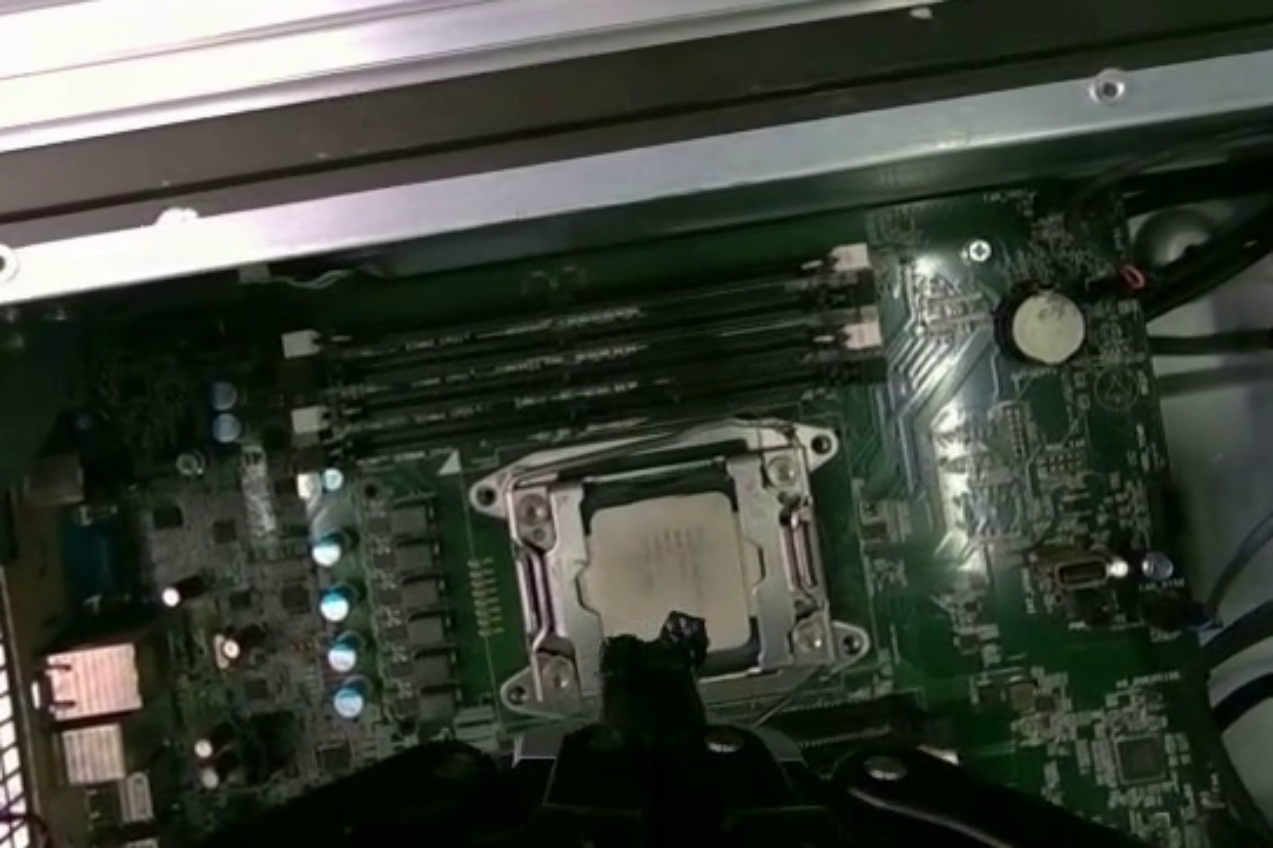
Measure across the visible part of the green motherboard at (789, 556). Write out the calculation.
True size ≈ 28.5 cm
Opposite edges: (153, 625), (1162, 517)
Size in pixels = √((1162 - 153)² + (625 - 517)²) = 1015 px
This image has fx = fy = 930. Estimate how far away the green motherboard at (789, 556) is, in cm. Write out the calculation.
Depth = focal length · true size / size in pixels = 930 · 28.5 / 1015 = 26.1 cm
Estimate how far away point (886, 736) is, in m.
0.26
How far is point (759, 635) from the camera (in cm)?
25.6
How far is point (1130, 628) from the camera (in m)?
0.26
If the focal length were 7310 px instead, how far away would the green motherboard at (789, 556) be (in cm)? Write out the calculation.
Depth = focal length · true size / size in pixels = 7310 · 28.5 / 1015 = 205.3 cm
